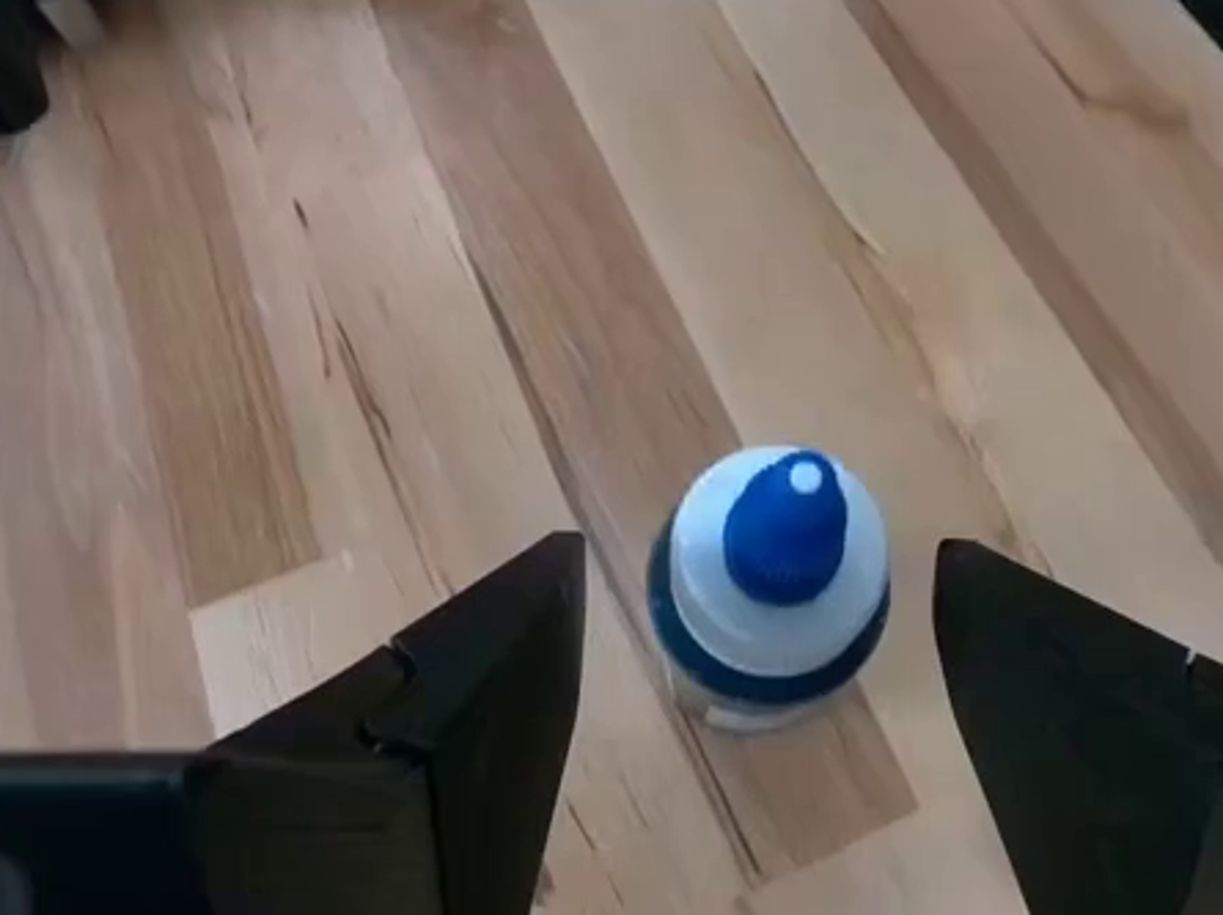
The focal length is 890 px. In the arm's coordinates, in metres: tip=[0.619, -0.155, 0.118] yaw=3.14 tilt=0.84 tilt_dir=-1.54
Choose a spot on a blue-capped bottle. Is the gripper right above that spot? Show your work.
Blue-capped bottle: pixel (770, 594)
Spot straight below the gripper: (779, 583)
Gap right in the picture: about -0.001 m
Gap up in the picture: about -0.004 m
Picture right, in the arm's axes = (cos(yaw), sin(yaw)) = (cos(3.14), sin(3.14)) = (-1.000, 0.002)
Picture up, in the arm's axes = (-sin(yaw), cos(yaw)) = (-0.002, -1.000)
Move = gap right * picture right + gap up * picture up = -0.001 * (-1.000, 0.002) + (-0.004) * (-0.002, -1.000) = (0.001, 0.004) m
Target = tip + move = (0.619, -0.155) + (0.001, 0.004) = (0.620, -0.151) m
Length of the move = sqrt(0.001^2 + 0.004^2) = 0.004 m
Lined up (within 0.02 m)? 0.004 < 0.02, so yes
